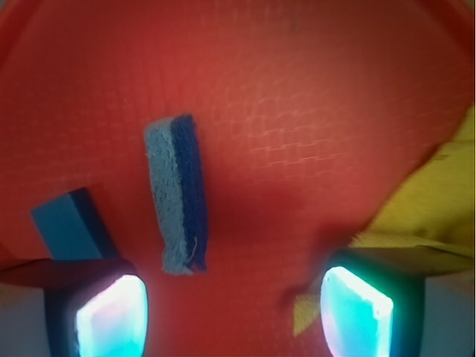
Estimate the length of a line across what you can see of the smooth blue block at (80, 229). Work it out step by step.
True size: about 3.0 cm
Endpoints: (47, 246), (101, 220)
Size in the image = sqrt((101 - 47)^2 + (246 - 220)^2) = 60 px
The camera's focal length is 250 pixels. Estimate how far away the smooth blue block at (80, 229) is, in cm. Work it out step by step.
Distance = focal length * true size / size in the image = 250 * 3.0 / 60 = 12.5 cm
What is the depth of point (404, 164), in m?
0.125
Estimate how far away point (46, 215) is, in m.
0.121
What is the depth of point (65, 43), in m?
0.125
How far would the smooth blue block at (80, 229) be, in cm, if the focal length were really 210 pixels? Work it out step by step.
Distance = focal length * true size / size in the image = 210 * 3.0 / 60 = 10.5 cm
